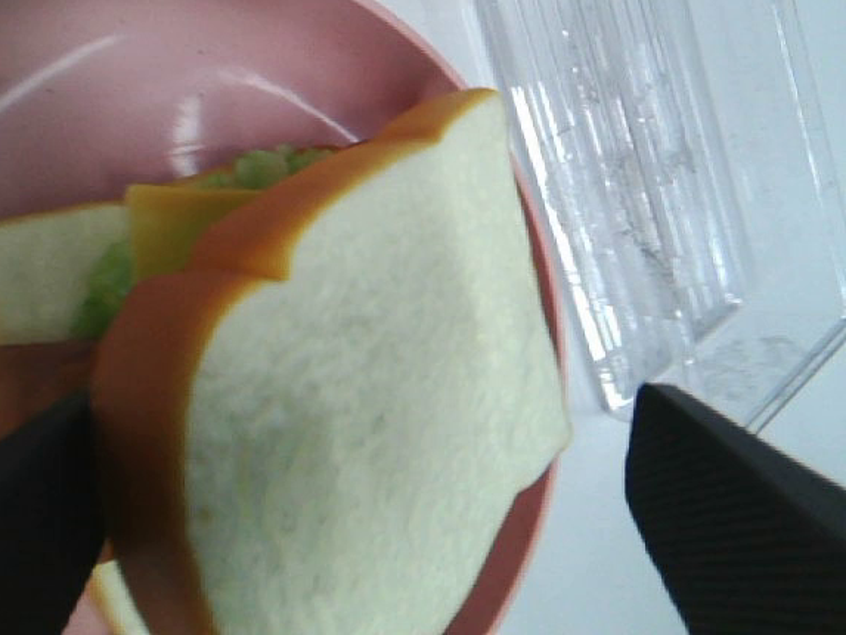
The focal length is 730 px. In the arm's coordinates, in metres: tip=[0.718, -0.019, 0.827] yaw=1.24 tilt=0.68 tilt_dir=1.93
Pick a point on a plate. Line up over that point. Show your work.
Plate: pixel (96, 67)
Where the gripper would land: (187, 378)
Error right in the image ≈ -0.026 m
Error up in the image ≈ 0.079 m
Image right, in the arm's axes = (cos(yaw), sin(yaw)) = (cos(1.24), sin(1.24)) = (0.325, 0.946)
Image up, in the arm's axes = (-sin(yaw), cos(yaw)) = (-0.946, 0.325)
Move = error right · image right + error up · image up = -0.026 · (0.325, 0.946) + 0.079 · (-0.946, 0.325) = (-0.083, 0.001) m
Goal = tip + move = (0.718, -0.019) + (-0.083, 0.001) = (0.635, -0.018) m
Length of the move = √((-0.083)² + 0.001²) = 0.083 m
Lined up before moving (within 0.02 m)? 0.083 ≥ 0.02, so no
